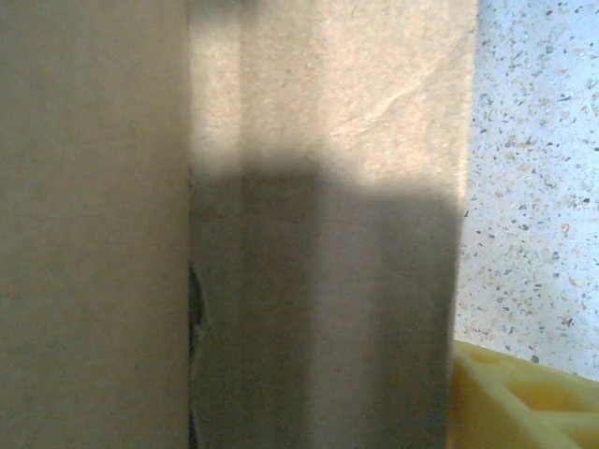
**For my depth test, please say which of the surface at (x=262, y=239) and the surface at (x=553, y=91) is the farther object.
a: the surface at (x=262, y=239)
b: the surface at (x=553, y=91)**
b

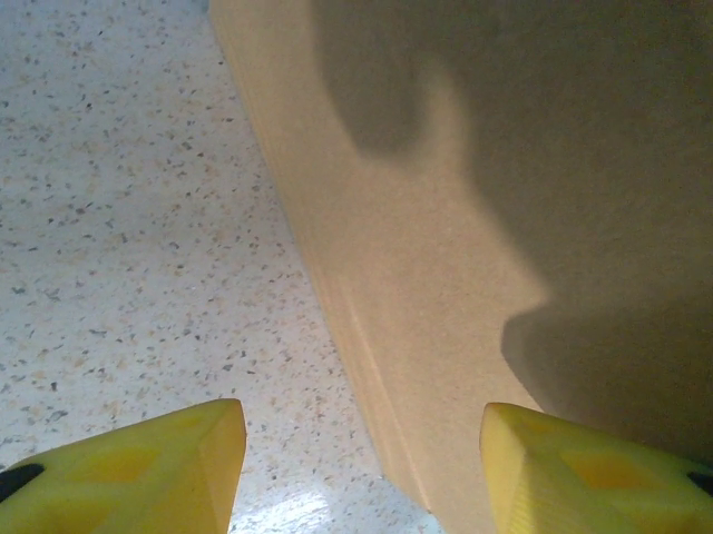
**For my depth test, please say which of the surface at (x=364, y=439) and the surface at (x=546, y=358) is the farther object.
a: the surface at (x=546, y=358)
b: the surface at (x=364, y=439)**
b

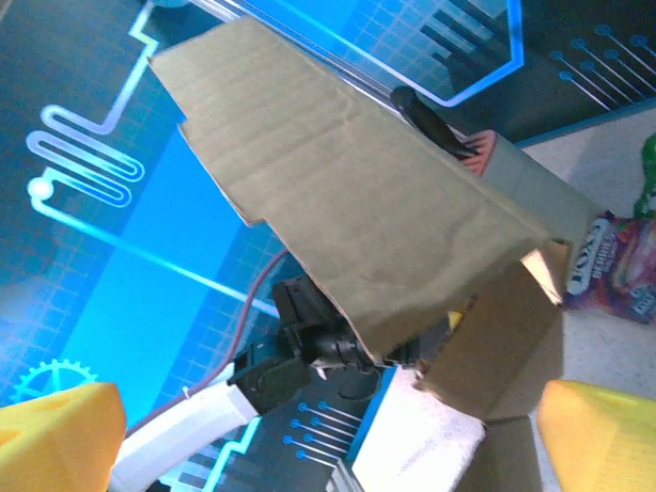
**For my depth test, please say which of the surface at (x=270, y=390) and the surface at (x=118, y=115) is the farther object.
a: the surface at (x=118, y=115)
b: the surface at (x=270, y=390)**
a

